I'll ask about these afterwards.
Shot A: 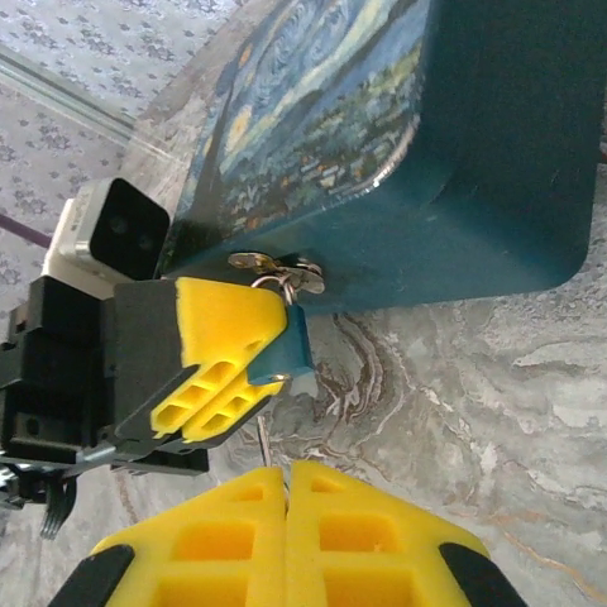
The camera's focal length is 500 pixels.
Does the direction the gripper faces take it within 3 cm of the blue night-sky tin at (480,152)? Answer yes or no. No
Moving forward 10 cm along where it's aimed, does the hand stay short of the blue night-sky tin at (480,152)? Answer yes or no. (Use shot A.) No
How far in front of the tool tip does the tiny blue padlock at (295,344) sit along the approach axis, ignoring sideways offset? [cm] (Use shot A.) 7.8 cm
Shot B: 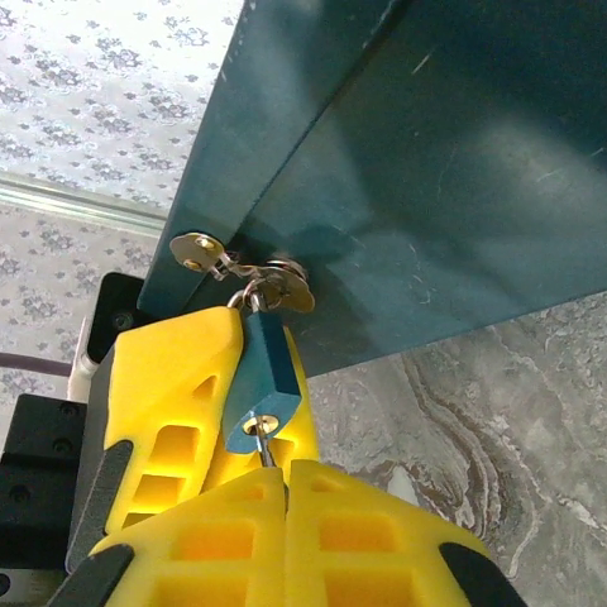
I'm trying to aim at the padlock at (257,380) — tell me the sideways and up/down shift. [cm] 0.6 cm to the left / 1.2 cm up
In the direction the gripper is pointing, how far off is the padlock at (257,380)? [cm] 2.0 cm
